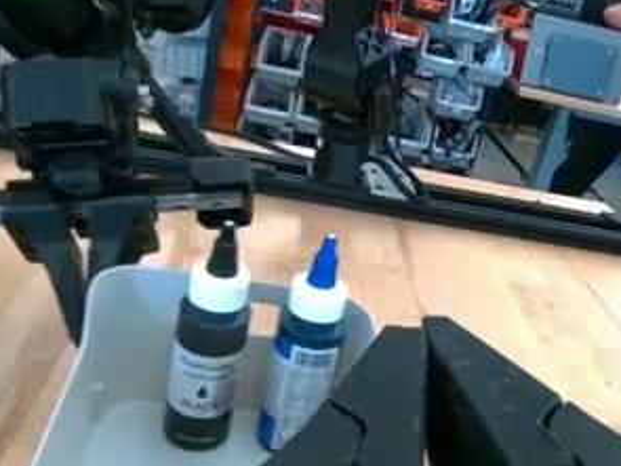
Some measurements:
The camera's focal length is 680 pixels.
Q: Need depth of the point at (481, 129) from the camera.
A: 89.0 inches.
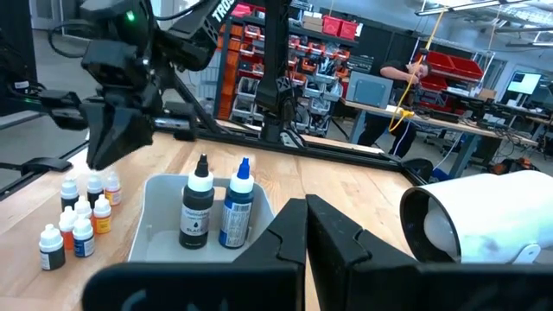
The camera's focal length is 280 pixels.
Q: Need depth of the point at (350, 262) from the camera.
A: 2.4 inches.
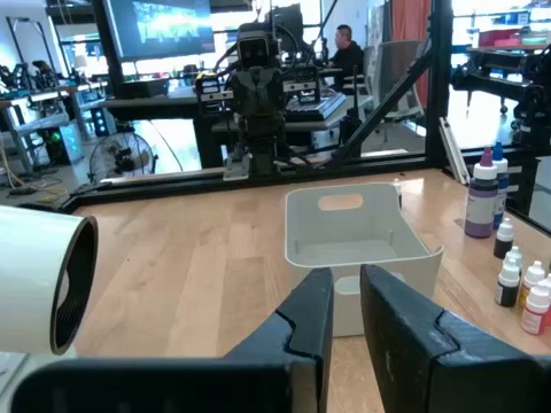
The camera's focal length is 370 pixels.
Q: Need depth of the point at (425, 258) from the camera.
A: 11.7 inches.
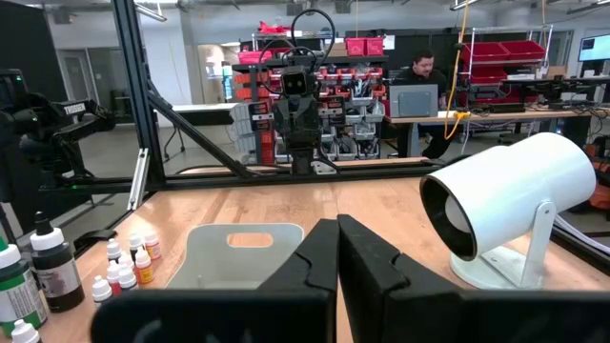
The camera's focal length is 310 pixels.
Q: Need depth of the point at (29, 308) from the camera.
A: 12.9 inches.
